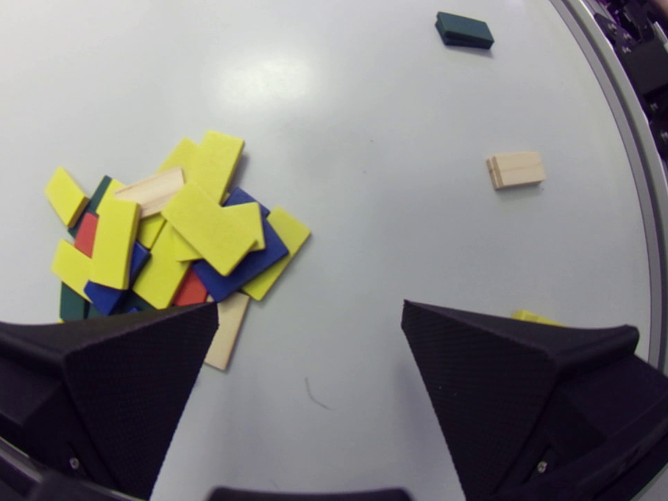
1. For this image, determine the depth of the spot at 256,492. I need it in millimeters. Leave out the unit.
138
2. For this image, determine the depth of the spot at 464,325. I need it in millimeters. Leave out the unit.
75
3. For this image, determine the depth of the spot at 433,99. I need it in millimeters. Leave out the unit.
170
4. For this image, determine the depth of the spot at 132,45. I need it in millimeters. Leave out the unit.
154
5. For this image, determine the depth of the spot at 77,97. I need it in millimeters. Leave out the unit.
146
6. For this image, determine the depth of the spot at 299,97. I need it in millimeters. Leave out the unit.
161
